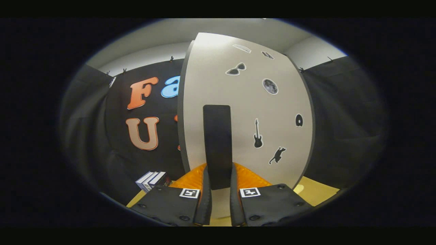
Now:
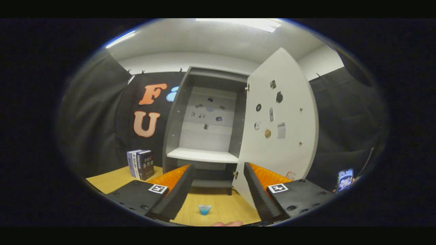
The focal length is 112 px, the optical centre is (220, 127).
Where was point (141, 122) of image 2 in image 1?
[138, 132]
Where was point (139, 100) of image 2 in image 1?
[126, 104]
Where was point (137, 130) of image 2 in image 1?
[136, 143]
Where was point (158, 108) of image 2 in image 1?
[154, 109]
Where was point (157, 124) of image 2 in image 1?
[159, 131]
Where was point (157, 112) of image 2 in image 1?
[154, 116]
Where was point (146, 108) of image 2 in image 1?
[138, 112]
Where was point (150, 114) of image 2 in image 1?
[146, 120]
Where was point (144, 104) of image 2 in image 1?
[134, 108]
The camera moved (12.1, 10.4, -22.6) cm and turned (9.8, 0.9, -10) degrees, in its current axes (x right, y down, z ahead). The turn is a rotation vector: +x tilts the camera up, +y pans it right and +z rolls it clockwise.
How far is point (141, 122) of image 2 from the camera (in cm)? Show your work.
Match in image 1: (138, 132)
Lens distortion: too large to triangulate
Estimated depth ≈ 92.8 cm
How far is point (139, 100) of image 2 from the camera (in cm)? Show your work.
Match in image 1: (126, 104)
Lens distortion: too large to triangulate
Estimated depth ≈ 97.4 cm
